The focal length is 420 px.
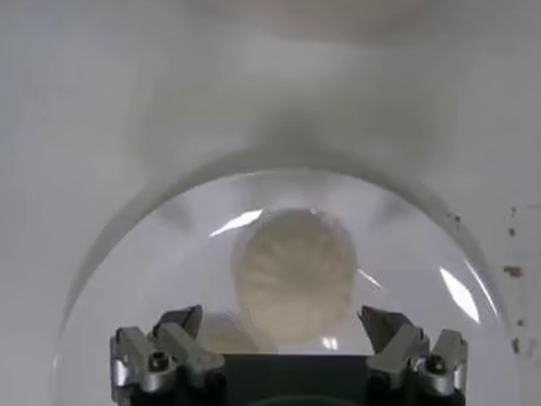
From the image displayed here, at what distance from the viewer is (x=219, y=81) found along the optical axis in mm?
308

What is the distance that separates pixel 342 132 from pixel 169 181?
13.0cm

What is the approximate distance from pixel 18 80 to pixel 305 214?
22.7 cm

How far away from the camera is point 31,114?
297 millimetres

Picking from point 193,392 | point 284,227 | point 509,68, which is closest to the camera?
point 193,392

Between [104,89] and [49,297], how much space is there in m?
0.153

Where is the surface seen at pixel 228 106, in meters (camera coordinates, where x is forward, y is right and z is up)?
(0.306, -0.031, 0.069)

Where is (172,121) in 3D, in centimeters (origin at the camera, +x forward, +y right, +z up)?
(30.3, -7.1, 5.9)

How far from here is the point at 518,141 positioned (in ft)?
1.049

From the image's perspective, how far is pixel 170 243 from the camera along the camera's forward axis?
276mm

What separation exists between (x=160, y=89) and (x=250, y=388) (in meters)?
0.230

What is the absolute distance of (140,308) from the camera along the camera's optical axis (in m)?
0.281

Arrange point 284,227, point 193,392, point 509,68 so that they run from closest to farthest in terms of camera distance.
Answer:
point 193,392, point 284,227, point 509,68

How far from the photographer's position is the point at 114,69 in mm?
304

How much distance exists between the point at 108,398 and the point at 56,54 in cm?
24.6

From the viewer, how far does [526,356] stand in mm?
305

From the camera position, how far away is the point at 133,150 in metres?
0.299

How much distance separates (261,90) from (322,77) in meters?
0.047

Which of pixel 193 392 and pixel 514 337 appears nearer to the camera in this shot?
pixel 193 392

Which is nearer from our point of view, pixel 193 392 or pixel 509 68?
pixel 193 392

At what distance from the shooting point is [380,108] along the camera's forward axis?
31.4 centimetres

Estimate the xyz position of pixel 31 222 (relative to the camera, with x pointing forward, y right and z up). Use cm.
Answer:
(28.9, -16.8, -1.4)
